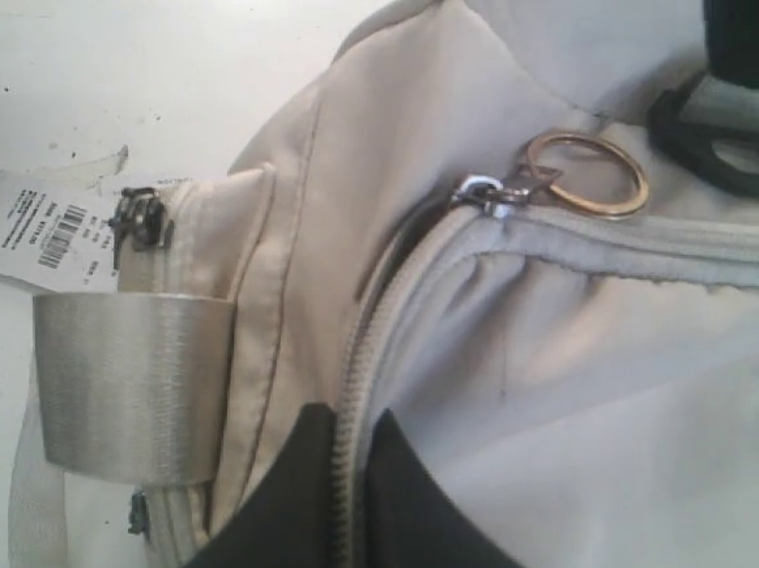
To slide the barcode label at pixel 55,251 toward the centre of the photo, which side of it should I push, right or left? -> Left
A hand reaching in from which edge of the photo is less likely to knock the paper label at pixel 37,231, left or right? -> Right
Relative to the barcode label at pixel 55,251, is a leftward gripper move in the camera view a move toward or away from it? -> Toward
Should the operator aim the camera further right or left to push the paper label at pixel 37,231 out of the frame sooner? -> Right
